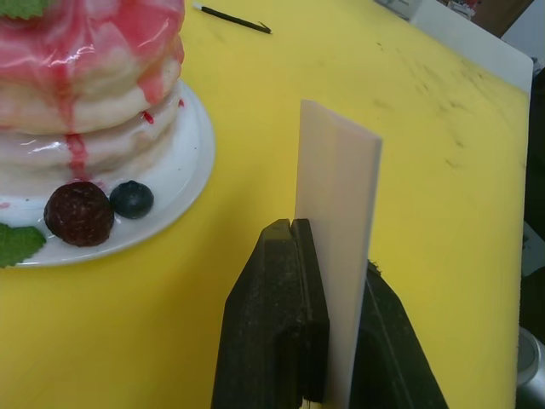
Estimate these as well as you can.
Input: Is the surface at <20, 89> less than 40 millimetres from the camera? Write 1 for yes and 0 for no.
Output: 0
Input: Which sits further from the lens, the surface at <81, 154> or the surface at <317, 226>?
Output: The surface at <81, 154>.
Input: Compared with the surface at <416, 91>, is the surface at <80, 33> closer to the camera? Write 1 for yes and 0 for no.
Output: 1
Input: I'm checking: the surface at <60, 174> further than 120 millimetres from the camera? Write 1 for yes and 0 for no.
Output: 0
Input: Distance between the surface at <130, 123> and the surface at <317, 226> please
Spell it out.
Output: Sixty-seven millimetres.
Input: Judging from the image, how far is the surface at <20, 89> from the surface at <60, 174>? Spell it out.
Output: Twenty-seven millimetres.
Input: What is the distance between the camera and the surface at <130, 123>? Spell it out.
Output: One hundred two millimetres.
